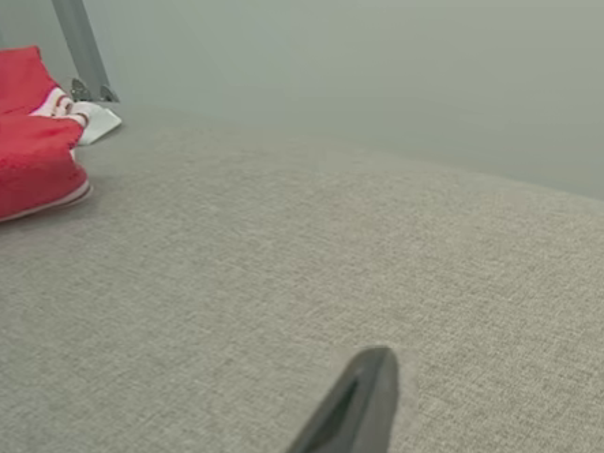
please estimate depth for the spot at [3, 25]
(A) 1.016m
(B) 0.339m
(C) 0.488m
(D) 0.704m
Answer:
A
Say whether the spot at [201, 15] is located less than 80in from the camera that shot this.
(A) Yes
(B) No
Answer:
A
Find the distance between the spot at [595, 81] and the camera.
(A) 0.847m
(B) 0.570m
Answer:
B
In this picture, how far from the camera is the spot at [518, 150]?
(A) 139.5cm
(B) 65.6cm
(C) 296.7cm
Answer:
B
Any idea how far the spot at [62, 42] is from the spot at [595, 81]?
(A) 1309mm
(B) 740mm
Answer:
B
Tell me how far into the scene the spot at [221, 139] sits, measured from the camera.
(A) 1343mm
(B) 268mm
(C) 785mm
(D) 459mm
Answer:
D
